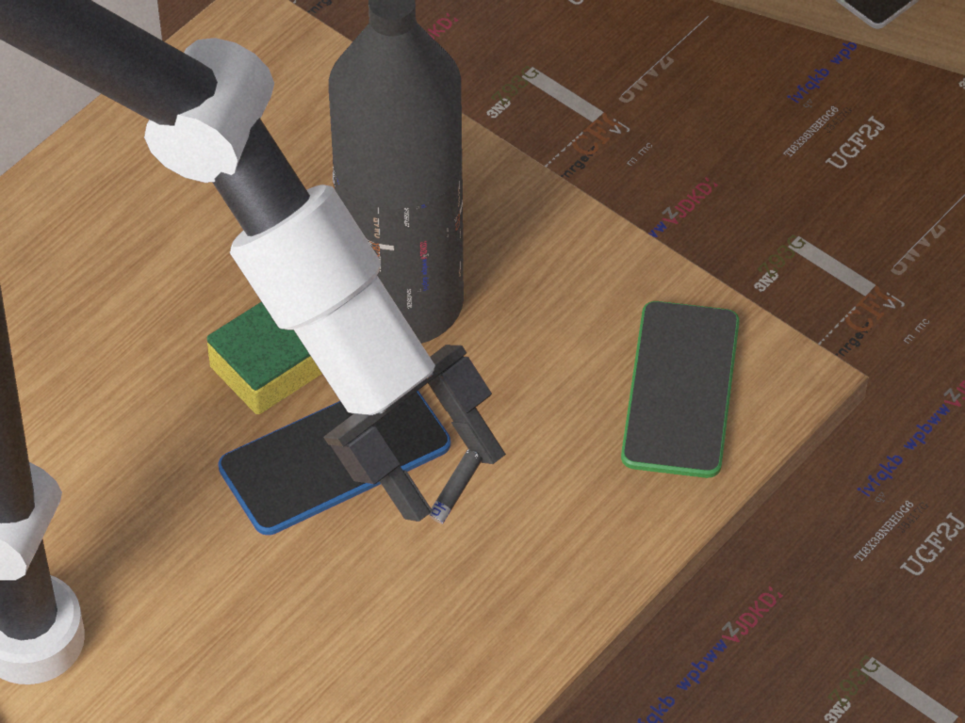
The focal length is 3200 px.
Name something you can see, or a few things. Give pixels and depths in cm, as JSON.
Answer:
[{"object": "phone", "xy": [680, 390], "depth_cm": 224.0}, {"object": "bottle", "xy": [403, 161], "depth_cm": 210.9}]

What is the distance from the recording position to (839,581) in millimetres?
3159

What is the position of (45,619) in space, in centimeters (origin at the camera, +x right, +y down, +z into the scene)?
(-28.4, 16.8, 208.1)

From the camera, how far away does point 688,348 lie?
2.261 m

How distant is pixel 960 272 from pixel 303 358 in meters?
1.325

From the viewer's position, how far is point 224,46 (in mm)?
1745

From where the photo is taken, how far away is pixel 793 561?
124.91 inches

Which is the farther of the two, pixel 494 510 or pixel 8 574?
pixel 494 510

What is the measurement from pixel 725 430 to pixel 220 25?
0.534 meters

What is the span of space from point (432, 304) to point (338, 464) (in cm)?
13.4

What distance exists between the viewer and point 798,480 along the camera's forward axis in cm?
323.0

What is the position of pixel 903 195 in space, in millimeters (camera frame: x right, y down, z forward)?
(454, -179, 3450)

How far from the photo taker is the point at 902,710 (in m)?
3.072

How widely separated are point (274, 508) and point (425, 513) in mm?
403

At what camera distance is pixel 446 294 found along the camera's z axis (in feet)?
7.371

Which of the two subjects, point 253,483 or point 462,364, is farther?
point 253,483

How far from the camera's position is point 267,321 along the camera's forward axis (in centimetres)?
224.2
